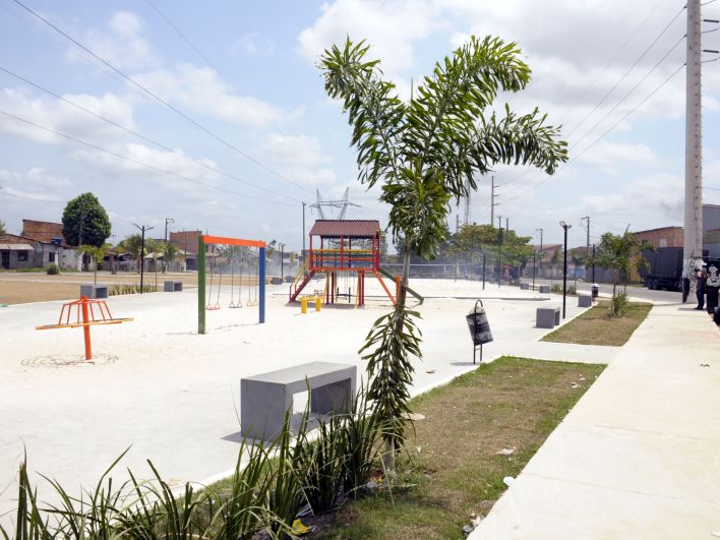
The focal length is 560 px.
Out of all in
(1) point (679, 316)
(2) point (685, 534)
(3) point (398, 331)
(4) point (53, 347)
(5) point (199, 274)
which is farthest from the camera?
(1) point (679, 316)

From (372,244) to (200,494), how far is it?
26.1 m

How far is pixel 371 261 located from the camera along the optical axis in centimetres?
2985

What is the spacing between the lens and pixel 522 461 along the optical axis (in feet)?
18.4

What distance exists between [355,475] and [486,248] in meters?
77.2

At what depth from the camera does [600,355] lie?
12.6 meters

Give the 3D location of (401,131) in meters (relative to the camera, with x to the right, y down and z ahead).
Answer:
(0.38, -1.28, 5.23)

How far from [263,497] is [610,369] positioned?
846cm

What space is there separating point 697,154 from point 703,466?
31.0 m

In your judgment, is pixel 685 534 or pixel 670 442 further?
pixel 670 442

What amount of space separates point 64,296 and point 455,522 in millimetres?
31556

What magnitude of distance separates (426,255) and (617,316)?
20.2 meters

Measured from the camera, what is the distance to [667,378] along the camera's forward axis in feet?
30.7

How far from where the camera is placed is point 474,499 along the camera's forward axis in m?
4.70

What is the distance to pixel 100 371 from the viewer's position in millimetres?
10809

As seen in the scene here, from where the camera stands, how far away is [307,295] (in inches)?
1331

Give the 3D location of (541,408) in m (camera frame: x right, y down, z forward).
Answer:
(2.50, 1.90, 7.72)

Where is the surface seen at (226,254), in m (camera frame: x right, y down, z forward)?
(-15.84, -1.81, 67.21)

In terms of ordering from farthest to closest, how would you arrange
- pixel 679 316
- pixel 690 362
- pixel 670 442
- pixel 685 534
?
1. pixel 679 316
2. pixel 690 362
3. pixel 670 442
4. pixel 685 534

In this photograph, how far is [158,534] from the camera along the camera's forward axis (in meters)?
3.29

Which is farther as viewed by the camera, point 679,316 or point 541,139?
point 679,316

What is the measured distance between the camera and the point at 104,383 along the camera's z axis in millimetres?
9706
